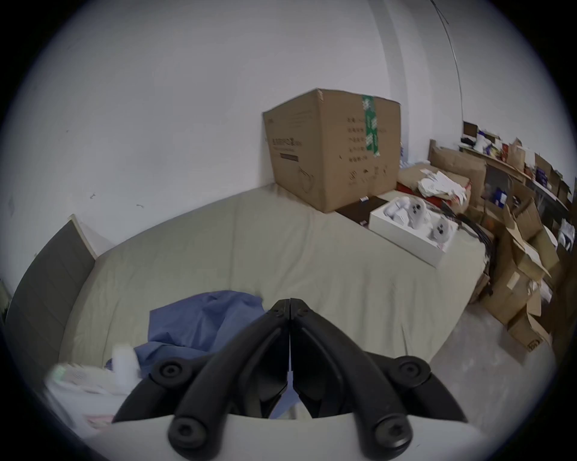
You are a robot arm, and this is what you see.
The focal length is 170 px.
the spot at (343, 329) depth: 29.9 cm
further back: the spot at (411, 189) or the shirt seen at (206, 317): the spot at (411, 189)
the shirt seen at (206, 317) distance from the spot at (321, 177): 60.8 cm
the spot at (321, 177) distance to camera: 64.2 cm
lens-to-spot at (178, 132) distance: 75.2 cm
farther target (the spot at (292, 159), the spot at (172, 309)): the spot at (292, 159)
